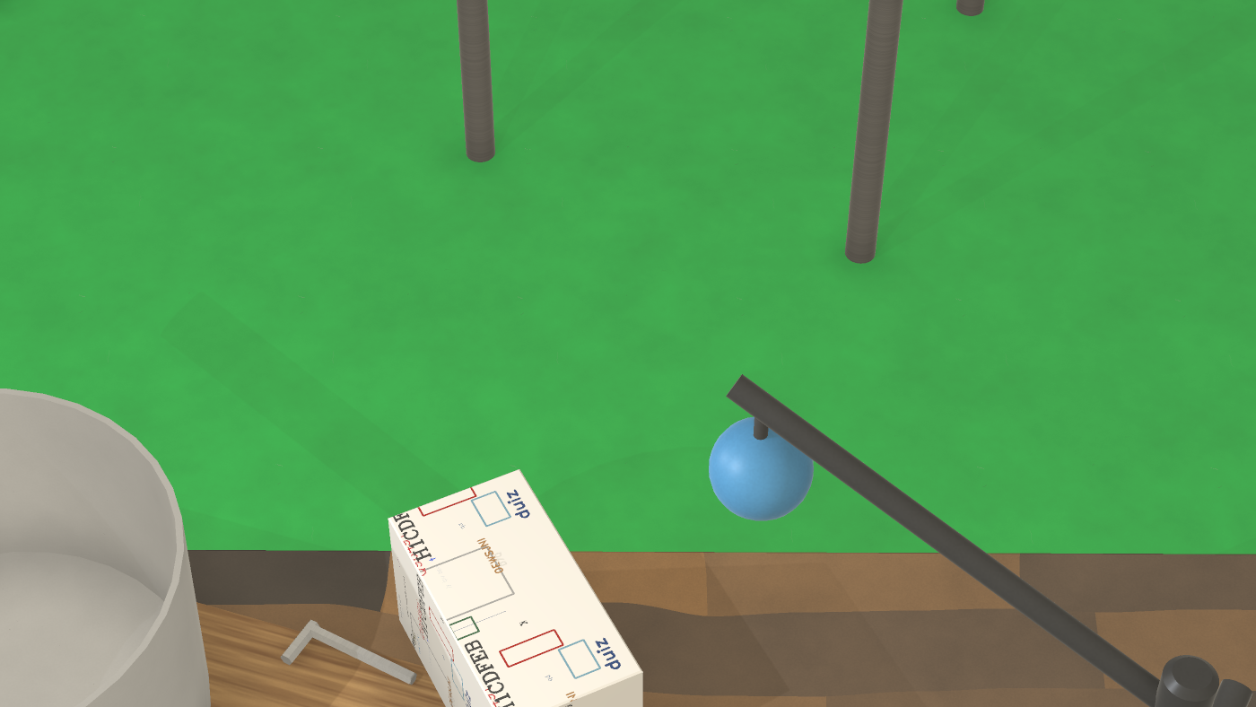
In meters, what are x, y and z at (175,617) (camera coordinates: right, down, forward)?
(-0.190, 0.111, 1.010)

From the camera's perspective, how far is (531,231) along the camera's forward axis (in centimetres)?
223.9

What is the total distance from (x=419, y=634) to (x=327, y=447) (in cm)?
97.2

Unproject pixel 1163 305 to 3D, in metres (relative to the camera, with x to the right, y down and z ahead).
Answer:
(0.483, -0.043, 2.176)

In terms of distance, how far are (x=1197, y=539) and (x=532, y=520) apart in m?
1.054

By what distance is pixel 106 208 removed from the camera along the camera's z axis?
2.258 m

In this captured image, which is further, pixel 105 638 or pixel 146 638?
pixel 105 638

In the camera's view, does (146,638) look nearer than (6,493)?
Yes

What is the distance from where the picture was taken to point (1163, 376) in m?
2.118

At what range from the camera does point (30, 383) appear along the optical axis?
2108 millimetres

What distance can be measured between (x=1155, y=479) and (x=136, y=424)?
0.871 meters

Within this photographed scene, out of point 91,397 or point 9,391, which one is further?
point 91,397

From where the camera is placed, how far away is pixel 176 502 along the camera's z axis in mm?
1036

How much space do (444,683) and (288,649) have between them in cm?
8.2

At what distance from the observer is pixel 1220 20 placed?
2.449 meters

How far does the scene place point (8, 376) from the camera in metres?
2.114

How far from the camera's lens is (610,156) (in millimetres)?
2308
